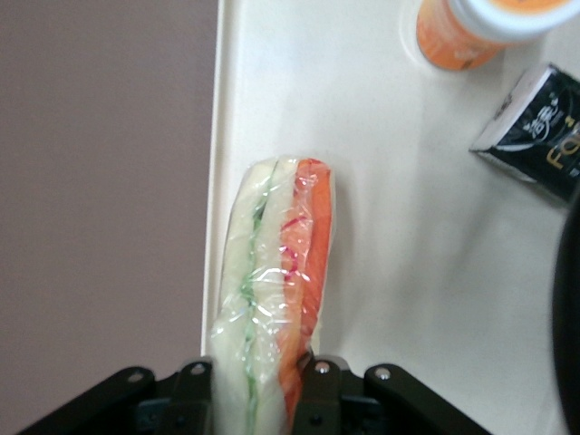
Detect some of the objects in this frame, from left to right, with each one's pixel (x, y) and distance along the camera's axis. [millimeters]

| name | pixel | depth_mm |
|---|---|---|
| orange bottle | [452, 34] | 159 |
| black tissue packet | [534, 135] | 177 |

